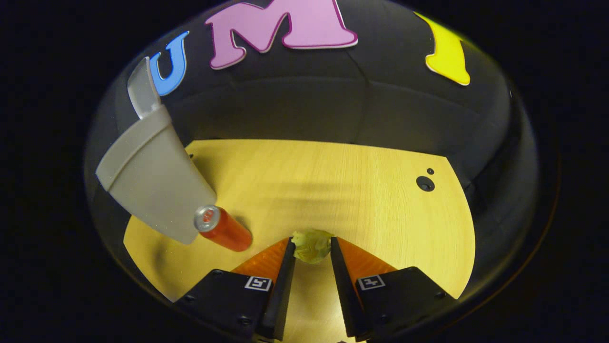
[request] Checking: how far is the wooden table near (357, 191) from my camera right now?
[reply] Around 0.348 m.
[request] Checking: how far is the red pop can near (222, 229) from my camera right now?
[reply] Around 0.179 m.
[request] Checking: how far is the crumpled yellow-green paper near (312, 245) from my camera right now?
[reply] Around 0.132 m.
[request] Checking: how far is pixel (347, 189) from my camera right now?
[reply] Around 0.352 m.
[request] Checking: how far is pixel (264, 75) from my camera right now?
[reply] Around 0.313 m.
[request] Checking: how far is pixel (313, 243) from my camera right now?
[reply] Around 0.134 m.
